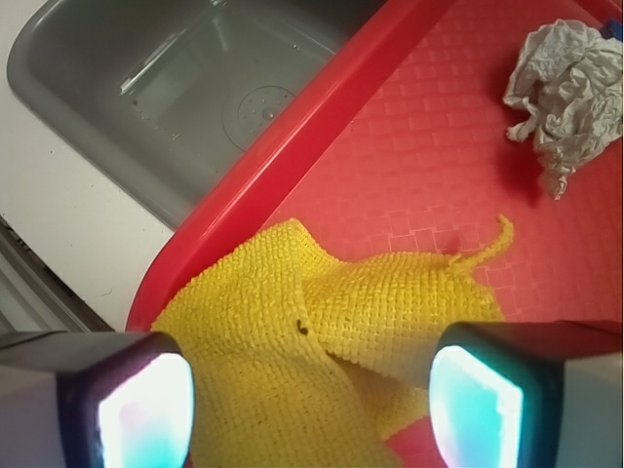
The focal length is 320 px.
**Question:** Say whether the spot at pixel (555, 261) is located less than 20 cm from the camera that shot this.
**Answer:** yes

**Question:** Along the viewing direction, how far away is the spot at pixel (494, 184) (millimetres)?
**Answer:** 124 mm

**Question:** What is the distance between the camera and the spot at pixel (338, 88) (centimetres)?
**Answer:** 11.6 cm

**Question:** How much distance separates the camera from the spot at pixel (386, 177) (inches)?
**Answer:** 5.0 in

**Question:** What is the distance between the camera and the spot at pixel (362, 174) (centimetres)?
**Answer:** 12.8 cm

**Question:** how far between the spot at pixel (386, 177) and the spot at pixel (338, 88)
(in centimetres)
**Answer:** 3.9 cm

